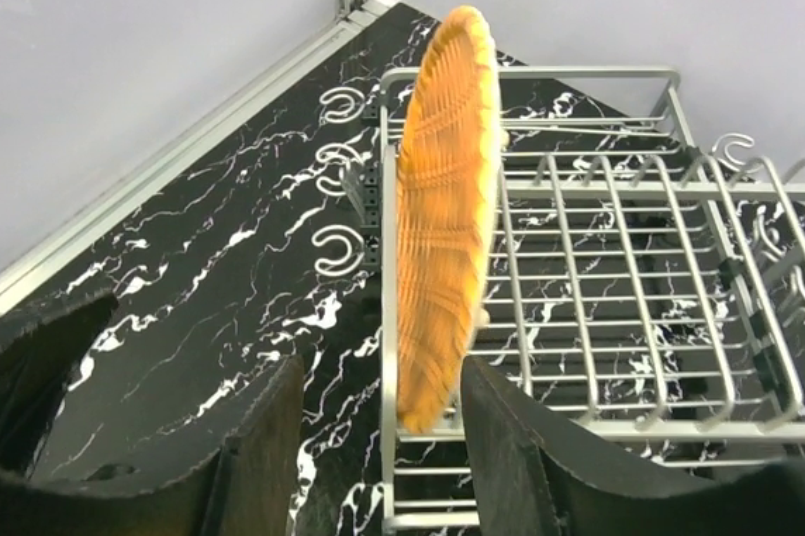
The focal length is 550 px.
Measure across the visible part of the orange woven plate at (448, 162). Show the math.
True size ≈ 16.4 cm
Edges: (423, 430), (463, 7)
Size in pixels = sqrt((463 - 423)^2 + (430 - 7)^2) = 425 px
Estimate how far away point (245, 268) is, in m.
0.539
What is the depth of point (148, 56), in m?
0.587
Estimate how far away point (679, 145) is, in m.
0.611
